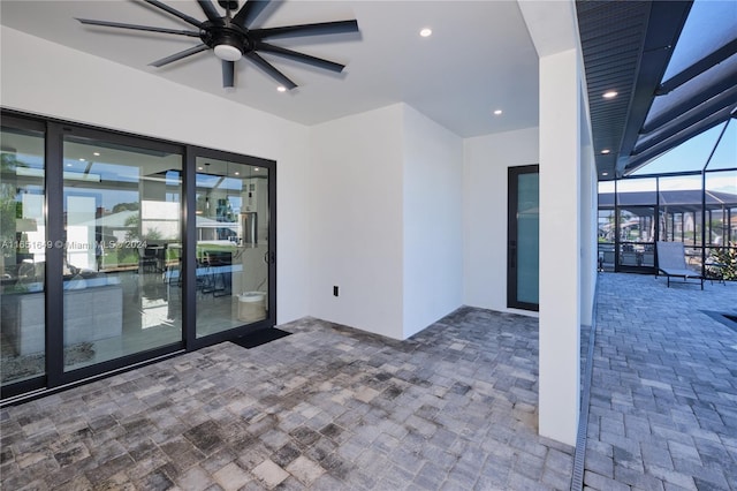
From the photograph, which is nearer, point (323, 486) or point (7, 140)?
point (323, 486)

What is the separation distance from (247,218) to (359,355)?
238 cm

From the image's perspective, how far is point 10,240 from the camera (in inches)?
110

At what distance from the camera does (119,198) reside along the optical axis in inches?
132

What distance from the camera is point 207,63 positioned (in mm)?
3125

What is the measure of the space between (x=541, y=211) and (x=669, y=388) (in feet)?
7.43

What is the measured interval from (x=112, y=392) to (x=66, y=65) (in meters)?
2.89

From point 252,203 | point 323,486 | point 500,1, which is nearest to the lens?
point 323,486

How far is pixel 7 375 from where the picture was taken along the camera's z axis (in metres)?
2.80

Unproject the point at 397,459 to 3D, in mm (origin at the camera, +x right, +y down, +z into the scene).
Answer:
(186, 1352, 2078)

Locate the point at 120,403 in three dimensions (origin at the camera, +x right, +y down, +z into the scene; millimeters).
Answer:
(-2044, 1304, 2703)

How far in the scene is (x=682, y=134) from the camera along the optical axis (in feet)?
24.4

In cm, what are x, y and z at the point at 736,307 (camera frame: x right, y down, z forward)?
(655, 110, 584)

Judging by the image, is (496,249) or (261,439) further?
(496,249)

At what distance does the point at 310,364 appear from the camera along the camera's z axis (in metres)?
3.47

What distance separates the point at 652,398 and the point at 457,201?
356 centimetres

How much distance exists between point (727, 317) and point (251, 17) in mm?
7633

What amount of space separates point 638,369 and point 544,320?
6.74 feet

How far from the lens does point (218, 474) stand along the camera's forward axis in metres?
1.95

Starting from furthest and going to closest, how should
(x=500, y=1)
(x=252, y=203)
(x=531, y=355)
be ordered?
(x=252, y=203) → (x=531, y=355) → (x=500, y=1)

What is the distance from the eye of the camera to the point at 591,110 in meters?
4.02

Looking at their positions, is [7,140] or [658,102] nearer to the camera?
[7,140]

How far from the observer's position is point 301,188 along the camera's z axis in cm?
507
